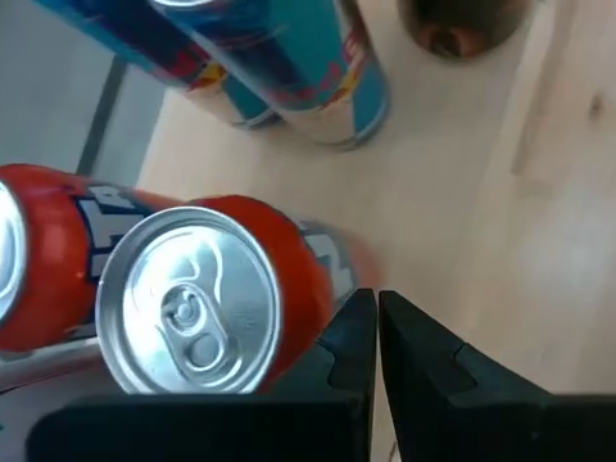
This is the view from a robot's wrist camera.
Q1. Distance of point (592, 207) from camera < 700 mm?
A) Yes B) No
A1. A

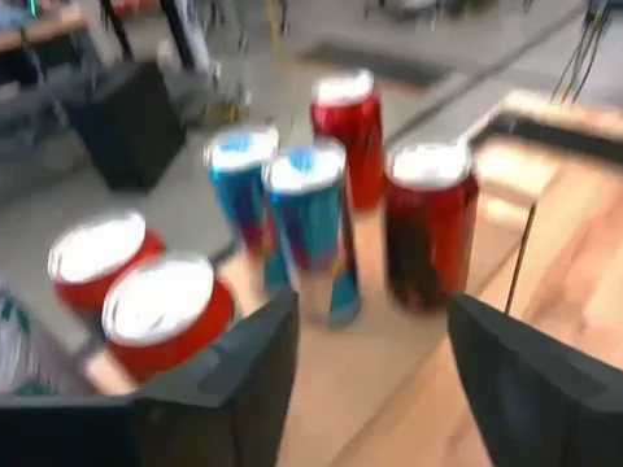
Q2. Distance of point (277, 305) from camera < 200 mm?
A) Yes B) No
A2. A

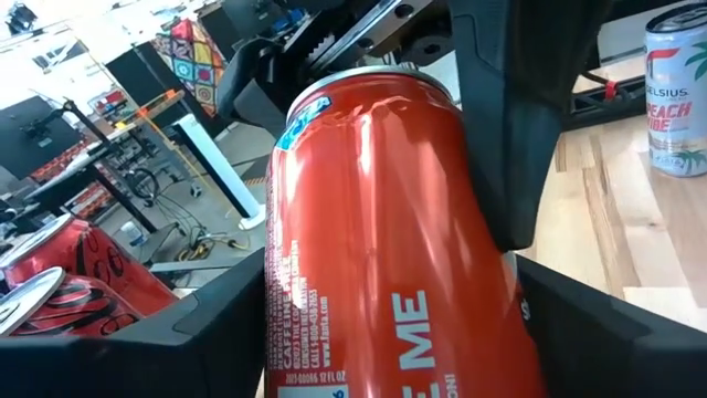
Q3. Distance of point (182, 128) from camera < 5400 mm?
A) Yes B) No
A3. A

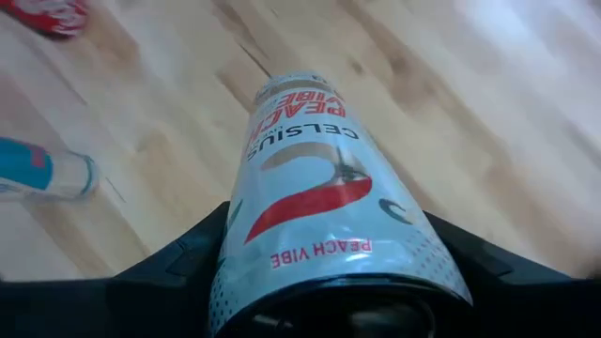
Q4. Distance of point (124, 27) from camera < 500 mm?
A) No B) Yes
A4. B

